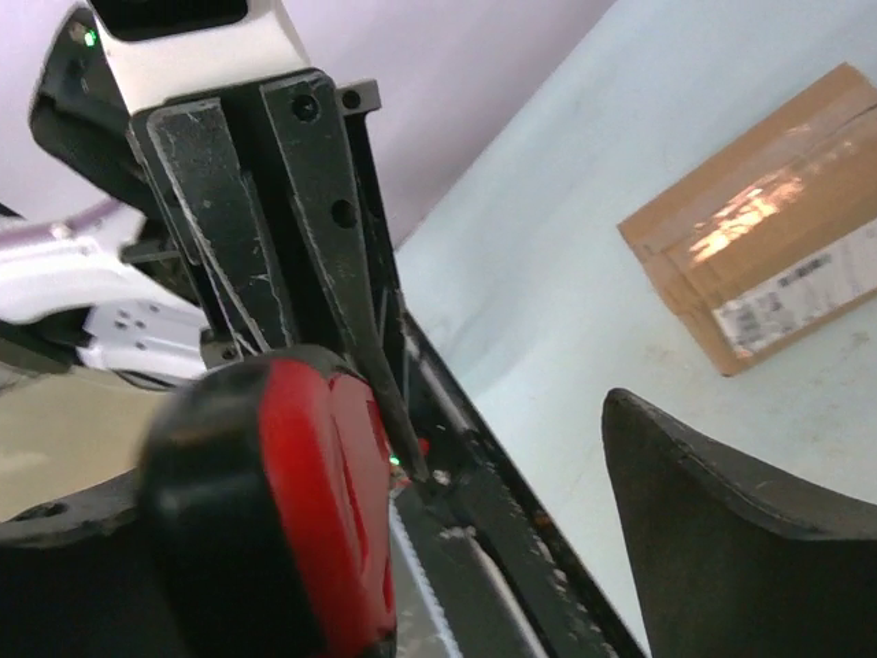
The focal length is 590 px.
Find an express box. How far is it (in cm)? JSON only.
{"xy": [794, 218], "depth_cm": 35.7}
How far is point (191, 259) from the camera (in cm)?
20.4
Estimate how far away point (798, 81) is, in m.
0.53
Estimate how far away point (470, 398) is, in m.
0.63
